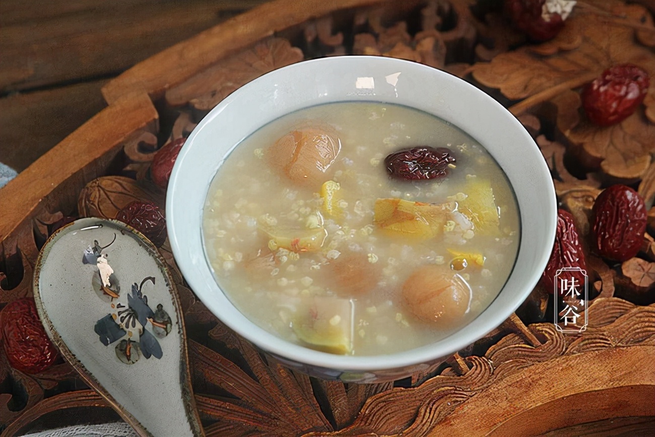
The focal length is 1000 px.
true length of the yellow squash piece at pixel (x=412, y=217) (inches) = 0.9
the yellow squash piece at pixel (x=412, y=217) est. width (inches) = 0.4
breadth of the white ceramic bowl (inches) = 4.8
camera depth of the yellow squash piece at pixel (x=412, y=217) (inches) = 12.0
